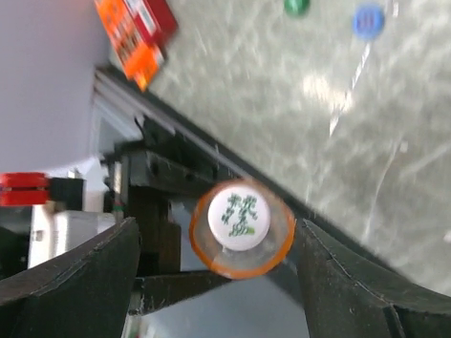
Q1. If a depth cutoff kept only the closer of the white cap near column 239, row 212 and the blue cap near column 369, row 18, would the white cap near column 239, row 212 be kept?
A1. yes

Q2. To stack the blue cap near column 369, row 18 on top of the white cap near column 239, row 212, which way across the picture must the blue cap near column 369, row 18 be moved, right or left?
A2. left

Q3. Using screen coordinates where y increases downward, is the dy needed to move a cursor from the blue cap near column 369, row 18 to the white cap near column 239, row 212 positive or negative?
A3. positive

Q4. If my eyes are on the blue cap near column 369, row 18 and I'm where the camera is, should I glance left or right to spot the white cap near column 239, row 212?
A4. left

